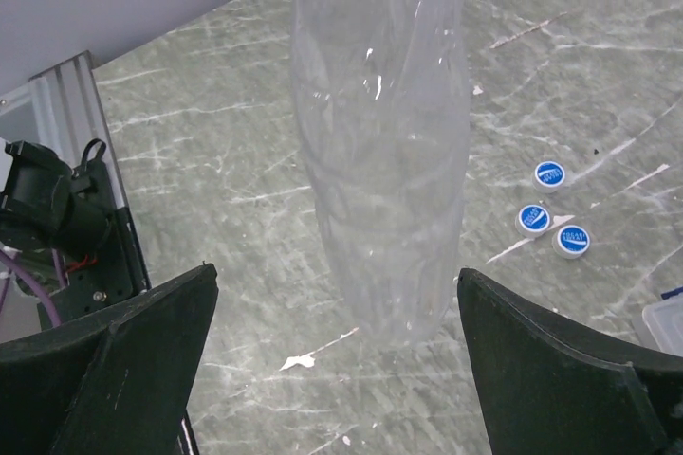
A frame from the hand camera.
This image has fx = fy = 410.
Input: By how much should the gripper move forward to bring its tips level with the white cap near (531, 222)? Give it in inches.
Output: Approx. 7.1 inches.
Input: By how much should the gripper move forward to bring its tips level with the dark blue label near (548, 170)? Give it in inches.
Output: Approx. 9.1 inches.
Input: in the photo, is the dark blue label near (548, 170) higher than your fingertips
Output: Yes.
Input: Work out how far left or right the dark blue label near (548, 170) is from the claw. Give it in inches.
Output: Estimate: 8.1 inches right.
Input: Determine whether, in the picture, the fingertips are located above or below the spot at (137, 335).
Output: In the picture, the fingertips are above the spot at (137, 335).
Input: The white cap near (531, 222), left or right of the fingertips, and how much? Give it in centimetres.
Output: Something like 18.2 centimetres right.
